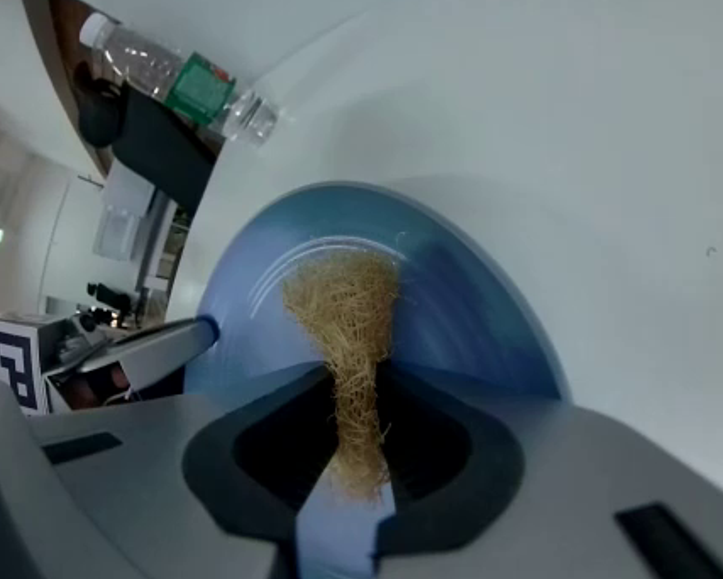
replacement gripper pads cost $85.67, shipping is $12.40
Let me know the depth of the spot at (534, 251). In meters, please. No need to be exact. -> 0.09 metres.
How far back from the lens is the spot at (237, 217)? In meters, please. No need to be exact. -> 0.26 metres.
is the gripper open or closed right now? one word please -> closed
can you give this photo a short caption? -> gripper with dry, stringy fibers over a blue dish
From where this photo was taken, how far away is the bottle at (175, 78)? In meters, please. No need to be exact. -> 0.15 metres.
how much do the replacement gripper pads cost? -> the replacement gripper pads cost $85.67.
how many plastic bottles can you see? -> there is one plastic bottle.
